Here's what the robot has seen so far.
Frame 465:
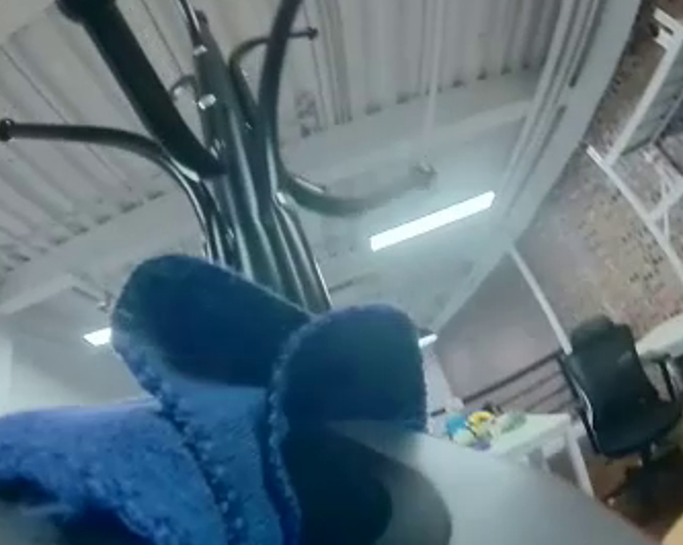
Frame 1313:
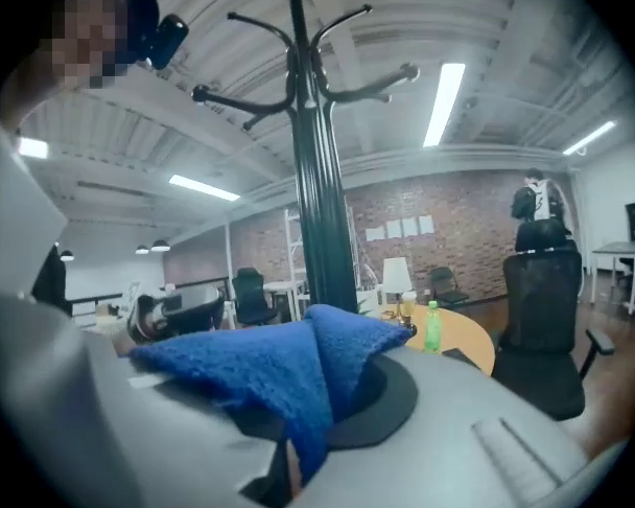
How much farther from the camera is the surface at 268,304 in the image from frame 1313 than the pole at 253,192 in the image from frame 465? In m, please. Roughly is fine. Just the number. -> 2.4
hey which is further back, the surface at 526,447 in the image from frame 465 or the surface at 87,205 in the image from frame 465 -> surface at 87,205 in the image from frame 465
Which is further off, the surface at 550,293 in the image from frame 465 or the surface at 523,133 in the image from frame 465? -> surface at 550,293 in the image from frame 465
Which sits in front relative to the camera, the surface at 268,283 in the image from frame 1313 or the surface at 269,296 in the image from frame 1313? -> surface at 269,296 in the image from frame 1313
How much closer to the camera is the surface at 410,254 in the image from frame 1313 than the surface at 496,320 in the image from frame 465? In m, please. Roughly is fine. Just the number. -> 2.5
